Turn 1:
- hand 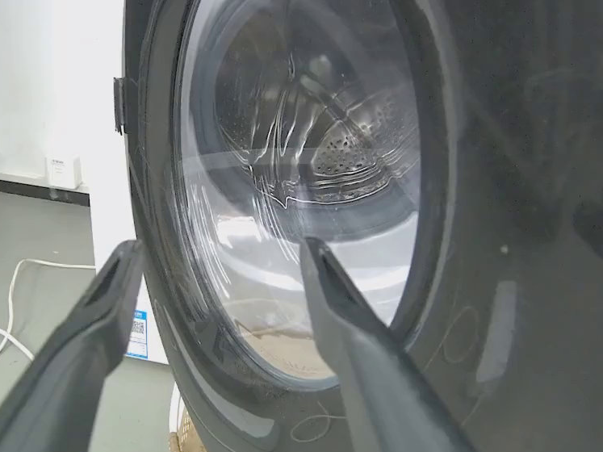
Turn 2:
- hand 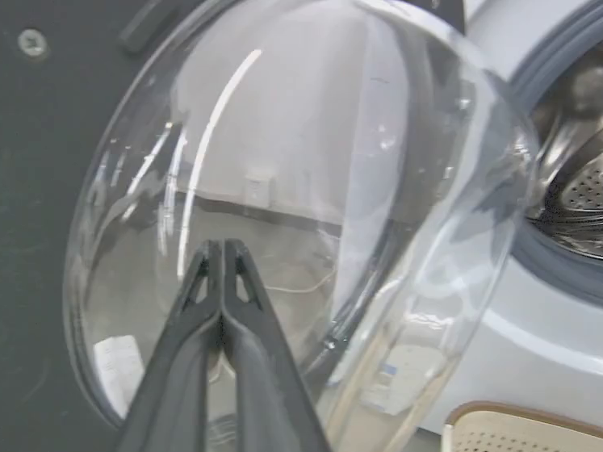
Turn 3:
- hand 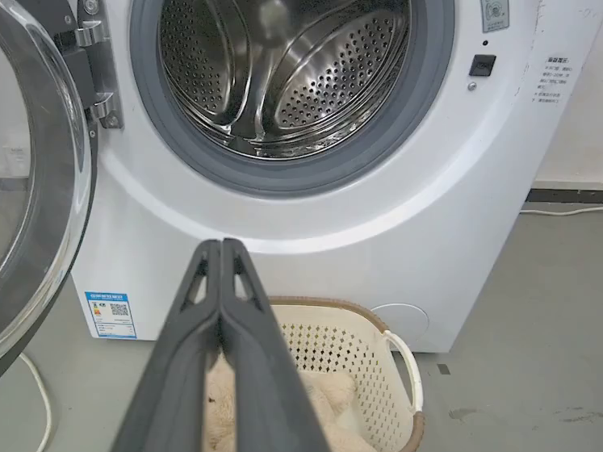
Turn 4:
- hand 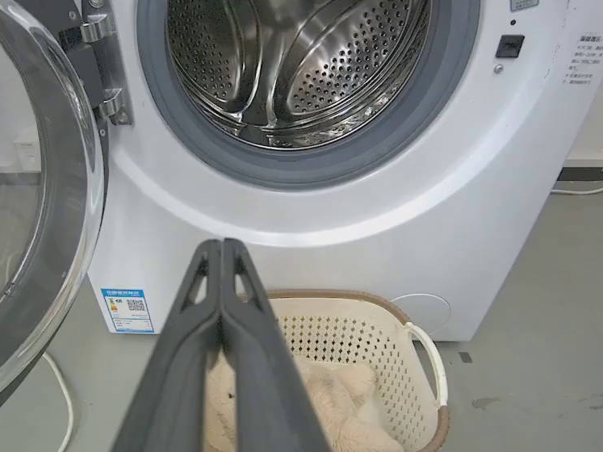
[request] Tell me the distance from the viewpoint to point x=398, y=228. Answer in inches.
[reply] 21.1 inches
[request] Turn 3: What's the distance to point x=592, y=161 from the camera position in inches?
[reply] 45.6 inches
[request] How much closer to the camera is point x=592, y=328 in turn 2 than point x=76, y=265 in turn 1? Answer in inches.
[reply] 15.1 inches
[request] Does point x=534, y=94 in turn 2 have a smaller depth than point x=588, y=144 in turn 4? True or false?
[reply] True
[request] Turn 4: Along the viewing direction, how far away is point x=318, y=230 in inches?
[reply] 21.6 inches
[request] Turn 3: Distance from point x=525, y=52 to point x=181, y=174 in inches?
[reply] 15.7 inches
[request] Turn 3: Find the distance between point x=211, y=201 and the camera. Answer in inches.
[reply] 20.4 inches
